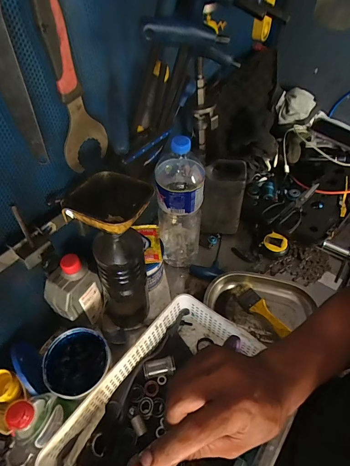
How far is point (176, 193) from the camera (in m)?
0.544
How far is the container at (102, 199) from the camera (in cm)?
39.1
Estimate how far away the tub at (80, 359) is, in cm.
49.2
